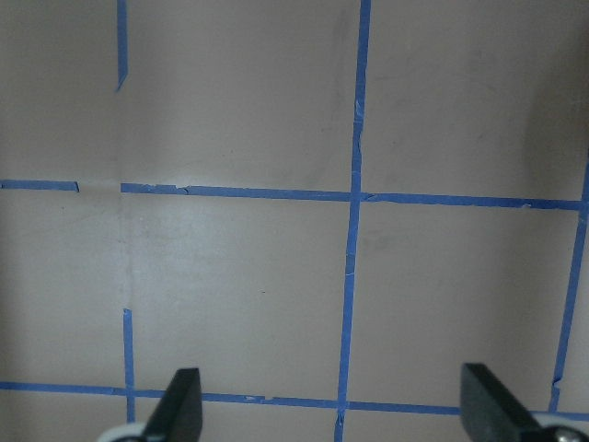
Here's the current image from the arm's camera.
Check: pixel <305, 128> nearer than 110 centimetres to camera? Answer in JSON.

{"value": true}

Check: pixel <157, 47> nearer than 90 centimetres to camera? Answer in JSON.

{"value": true}

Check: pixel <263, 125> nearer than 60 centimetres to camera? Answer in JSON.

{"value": true}

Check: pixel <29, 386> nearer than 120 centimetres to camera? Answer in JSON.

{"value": true}

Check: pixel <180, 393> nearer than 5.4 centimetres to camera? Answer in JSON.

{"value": false}

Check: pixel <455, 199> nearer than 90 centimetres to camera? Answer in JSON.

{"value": true}

